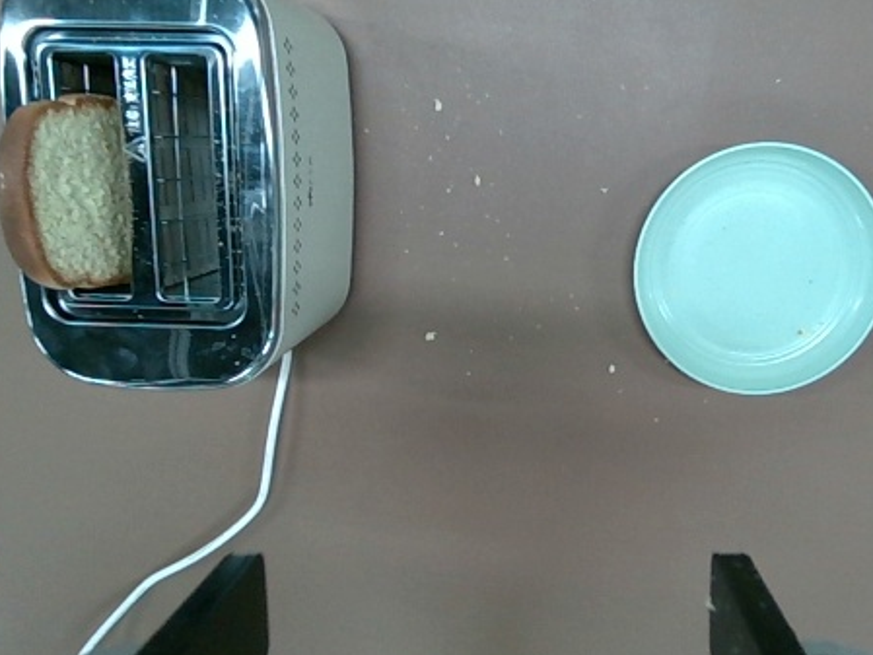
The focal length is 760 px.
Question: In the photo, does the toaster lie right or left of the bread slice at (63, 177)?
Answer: right

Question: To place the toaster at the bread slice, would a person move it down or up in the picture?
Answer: down

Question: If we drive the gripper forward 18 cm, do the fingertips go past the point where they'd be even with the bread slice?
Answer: no

